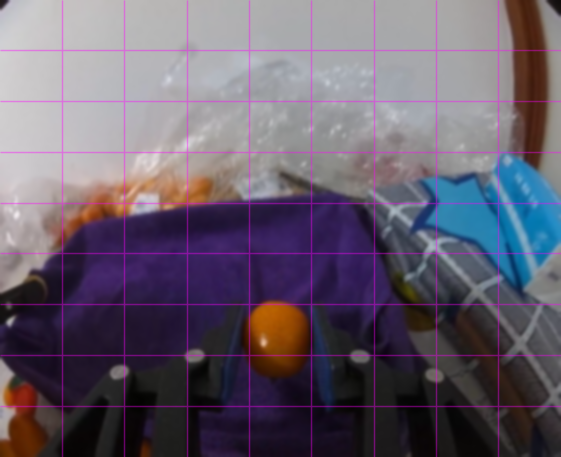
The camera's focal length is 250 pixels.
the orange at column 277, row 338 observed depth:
9 centimetres
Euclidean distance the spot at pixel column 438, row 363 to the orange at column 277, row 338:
12 centimetres
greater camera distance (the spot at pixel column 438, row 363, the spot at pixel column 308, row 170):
The spot at pixel column 308, row 170
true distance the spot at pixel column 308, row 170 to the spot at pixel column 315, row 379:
21 centimetres
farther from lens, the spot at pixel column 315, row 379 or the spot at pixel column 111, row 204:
The spot at pixel column 111, row 204
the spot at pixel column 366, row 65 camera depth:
29 centimetres
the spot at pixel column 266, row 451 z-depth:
8 centimetres
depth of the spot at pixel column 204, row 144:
32 centimetres
